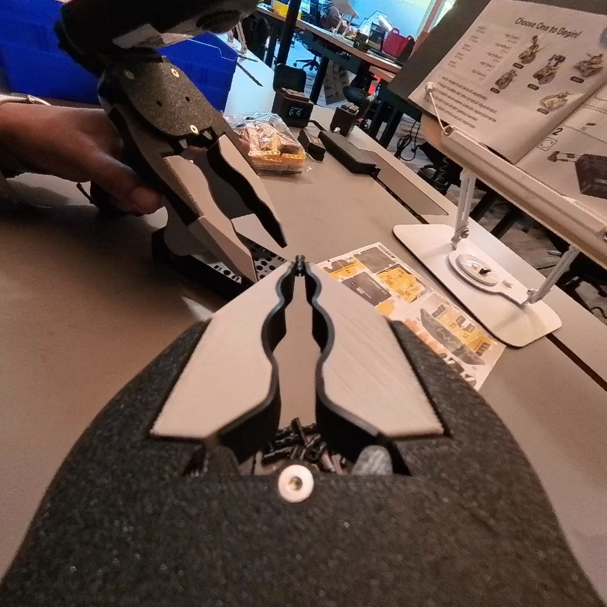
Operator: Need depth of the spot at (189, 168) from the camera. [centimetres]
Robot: 19.5cm.
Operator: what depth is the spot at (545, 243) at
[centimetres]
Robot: 291.7cm.
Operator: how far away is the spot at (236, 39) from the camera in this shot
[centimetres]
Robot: 109.3cm.
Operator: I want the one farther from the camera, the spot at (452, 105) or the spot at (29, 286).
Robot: The spot at (452, 105).
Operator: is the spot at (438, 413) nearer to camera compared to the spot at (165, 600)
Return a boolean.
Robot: False
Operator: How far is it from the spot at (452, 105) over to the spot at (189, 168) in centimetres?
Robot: 32.6cm.
